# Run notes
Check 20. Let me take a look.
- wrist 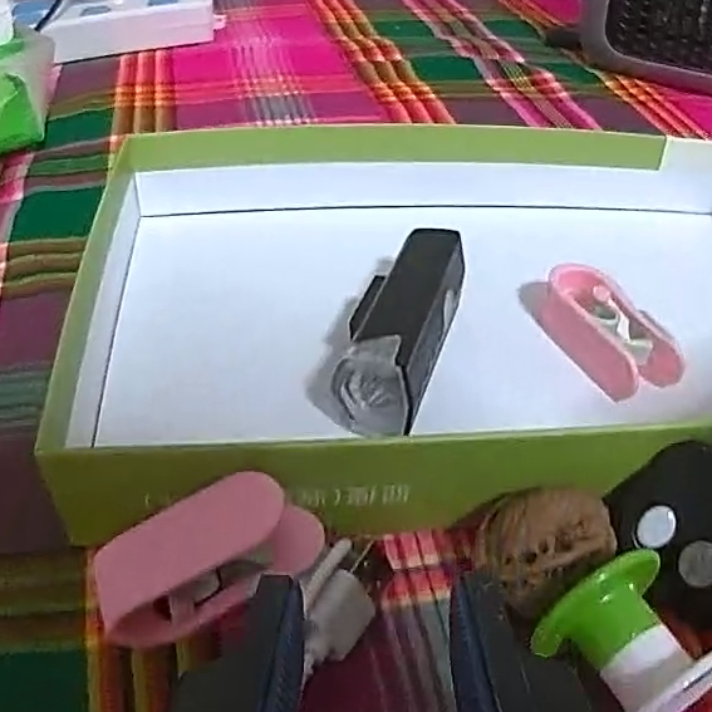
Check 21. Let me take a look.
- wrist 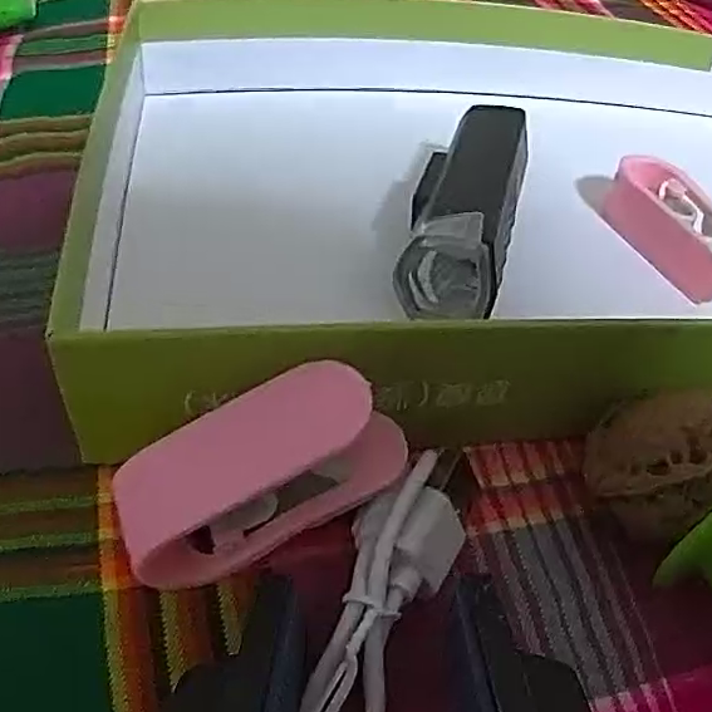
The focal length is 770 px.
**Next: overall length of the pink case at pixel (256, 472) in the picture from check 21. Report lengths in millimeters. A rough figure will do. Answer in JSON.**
{"value_mm": 46}

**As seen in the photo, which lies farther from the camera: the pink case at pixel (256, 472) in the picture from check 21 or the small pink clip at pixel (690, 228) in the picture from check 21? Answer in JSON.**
{"value": "small pink clip"}

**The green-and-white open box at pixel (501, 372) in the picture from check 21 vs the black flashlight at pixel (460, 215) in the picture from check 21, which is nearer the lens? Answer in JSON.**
{"value": "green-and-white open box"}

